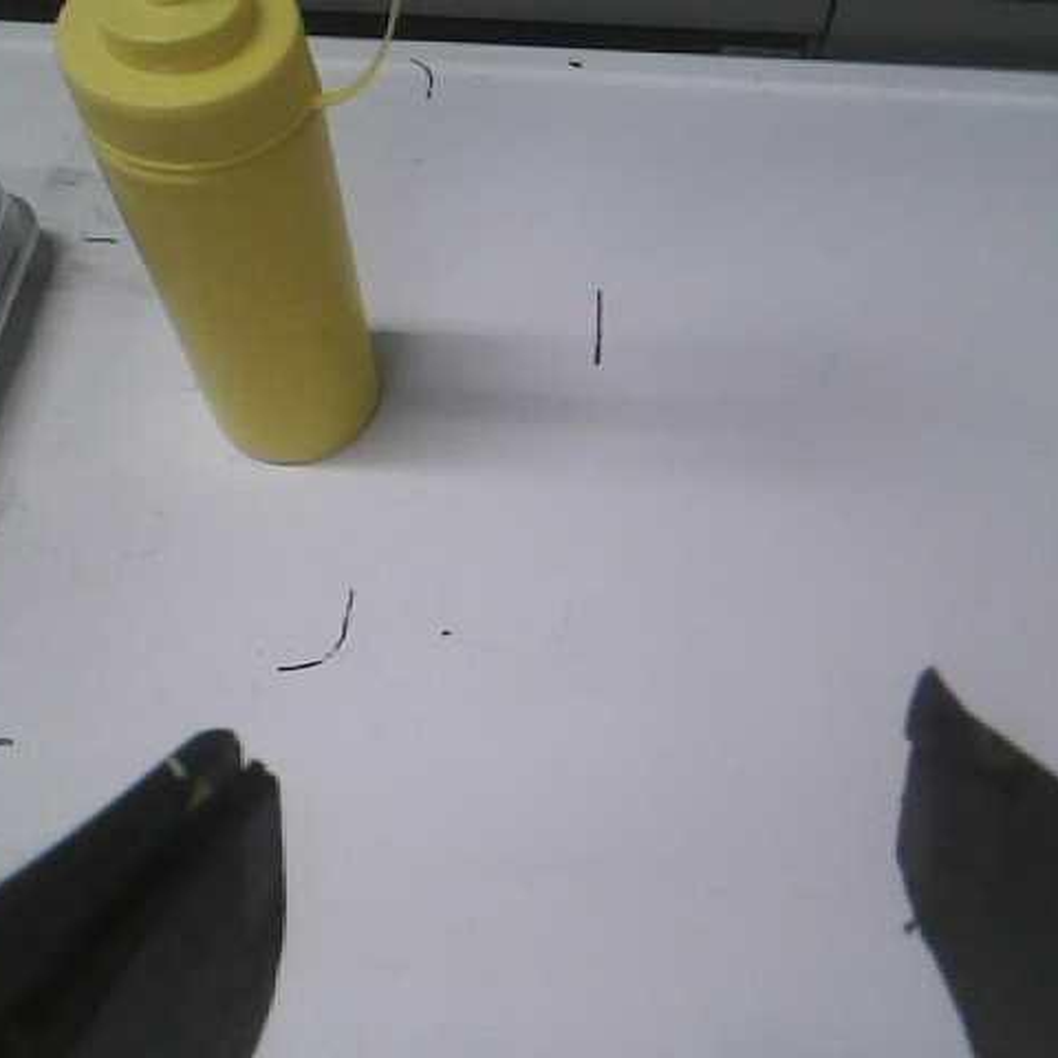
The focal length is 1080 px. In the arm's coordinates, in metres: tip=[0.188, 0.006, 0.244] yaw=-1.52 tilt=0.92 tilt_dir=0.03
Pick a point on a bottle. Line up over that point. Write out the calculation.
Bottle: at (199, 104)
Going straight down, the gripper lands at: (581, 1042)
Gap right in the image ≈ -0.089 m
Gap up in the image ≈ 0.189 m
Image right, in the arm's axes = (cos(yaw), sin(yaw)) = (cos(-1.52), sin(-1.52)) = (0.051, -0.999)
Image up, in the arm's axes = (-sin(yaw), cos(yaw)) = (0.999, 0.051)
Move = gap right × image right + gap up × image up = -0.089 × (0.051, -0.999) + 0.189 × (0.999, 0.051) = (0.184, 0.099) m
Target = tip + move = (0.188, 0.006) + (0.184, 0.099) = (0.372, 0.105) m
Length of the move = √(0.184² + 0.099²) = 0.209 m
Lined up already (within 0.02 m)? 0.209 ≥ 0.02, so no
